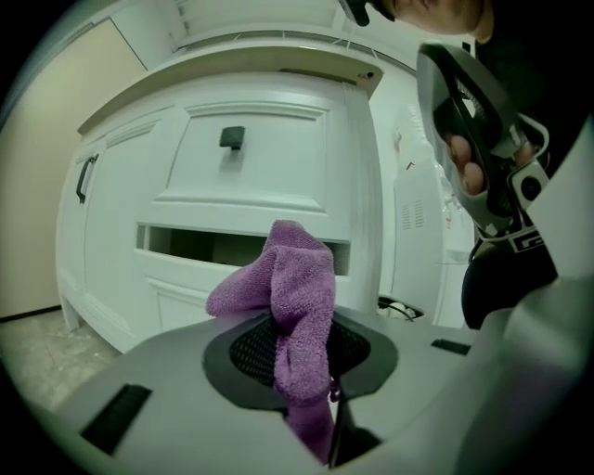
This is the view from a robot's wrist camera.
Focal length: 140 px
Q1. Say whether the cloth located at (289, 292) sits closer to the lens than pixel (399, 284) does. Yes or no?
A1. yes

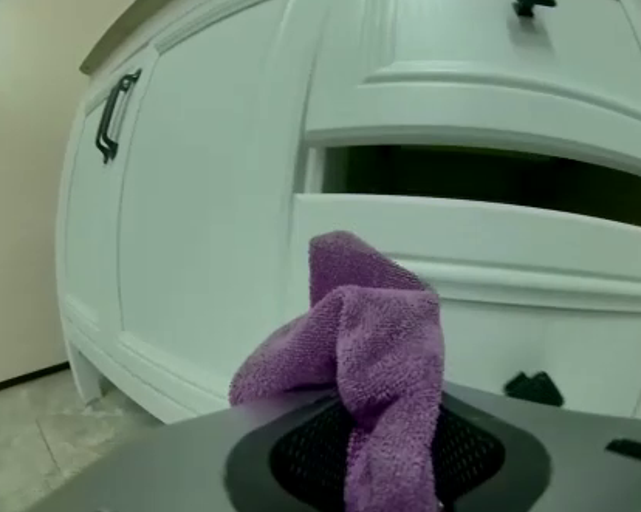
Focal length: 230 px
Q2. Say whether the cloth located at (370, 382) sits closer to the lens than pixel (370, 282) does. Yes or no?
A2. yes

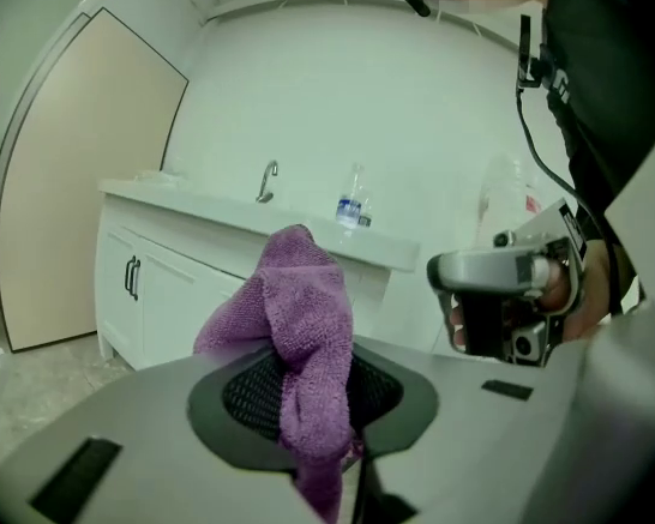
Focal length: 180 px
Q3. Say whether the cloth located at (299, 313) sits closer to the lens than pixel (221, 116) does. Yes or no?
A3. yes

